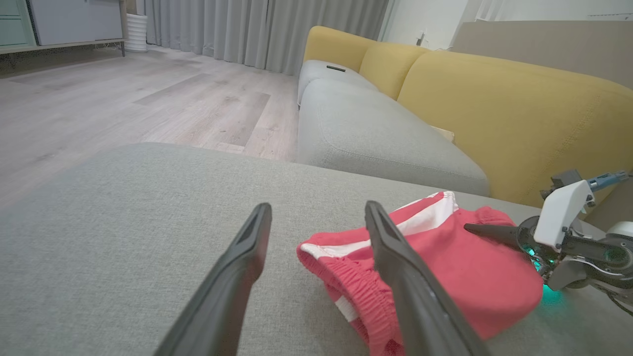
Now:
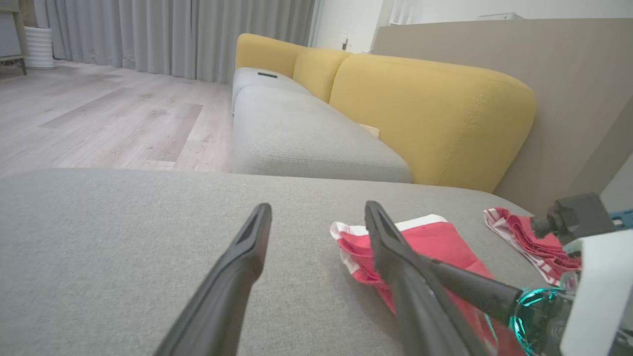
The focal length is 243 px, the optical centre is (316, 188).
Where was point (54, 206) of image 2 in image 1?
[162, 177]
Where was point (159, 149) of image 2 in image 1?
[231, 133]
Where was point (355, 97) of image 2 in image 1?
[428, 96]
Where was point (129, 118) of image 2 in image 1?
[207, 102]
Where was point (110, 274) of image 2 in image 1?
[214, 249]
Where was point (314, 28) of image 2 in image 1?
[387, 22]
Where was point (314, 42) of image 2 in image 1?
[385, 36]
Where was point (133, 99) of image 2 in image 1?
[210, 85]
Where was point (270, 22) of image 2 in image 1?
[342, 16]
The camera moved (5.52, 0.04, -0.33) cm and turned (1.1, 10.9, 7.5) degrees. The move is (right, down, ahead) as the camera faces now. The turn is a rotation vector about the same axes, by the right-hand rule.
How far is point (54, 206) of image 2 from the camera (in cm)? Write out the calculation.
Match in image 1: (162, 177)
Lens distortion: too large to triangulate
Depth ≈ 27.1 cm
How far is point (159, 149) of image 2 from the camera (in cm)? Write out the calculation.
Match in image 1: (231, 133)
Lens distortion: small
With the camera's turn undone = (231, 133) rotated by (-1.1, -10.9, -7.5) degrees = (168, 149)
Shift in x = 168 - 159 = 9 px, too small to triangulate
Depth ≈ 124.0 cm
